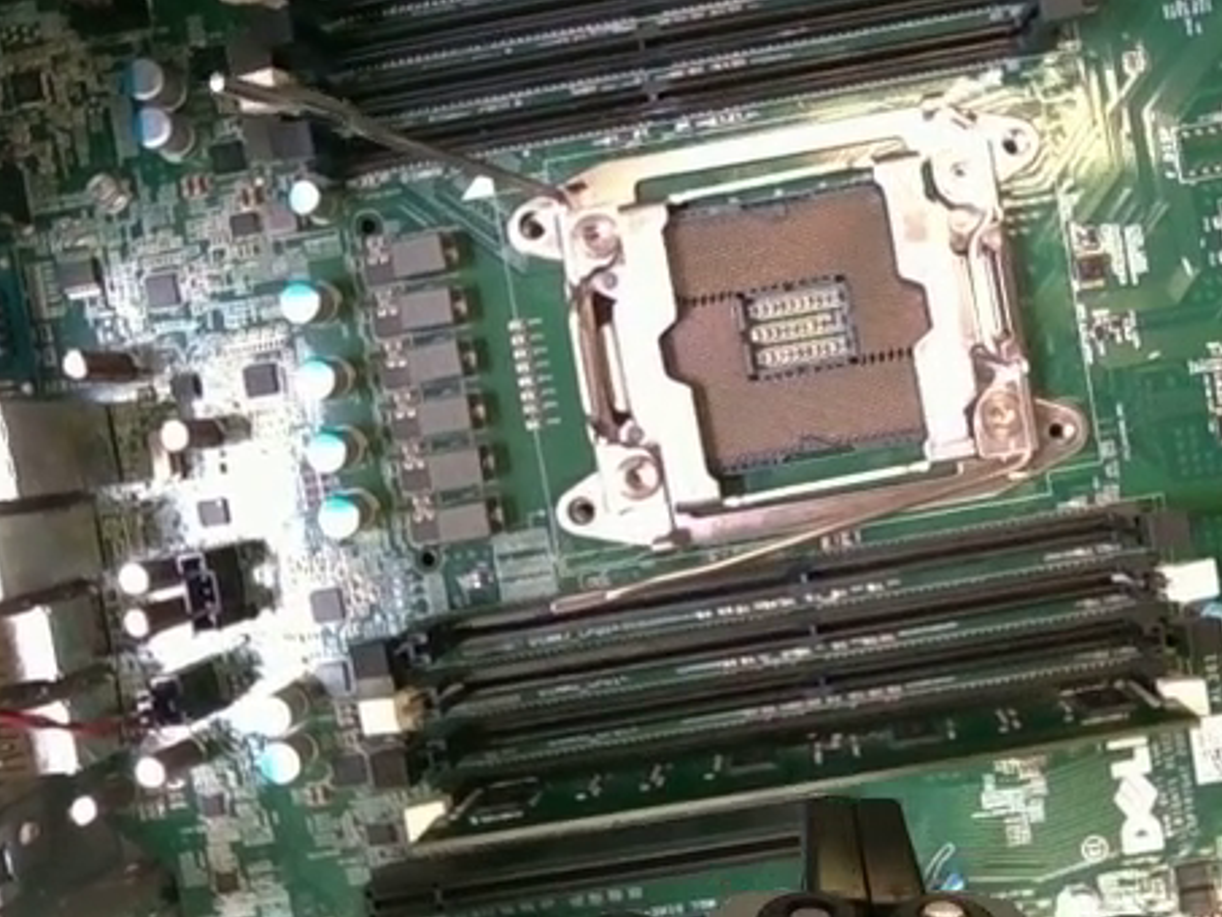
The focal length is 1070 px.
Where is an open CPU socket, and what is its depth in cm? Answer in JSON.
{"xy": [789, 319], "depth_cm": 20.5}
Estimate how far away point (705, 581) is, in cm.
20.6
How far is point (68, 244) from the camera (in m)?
0.21
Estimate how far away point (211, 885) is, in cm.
21.4
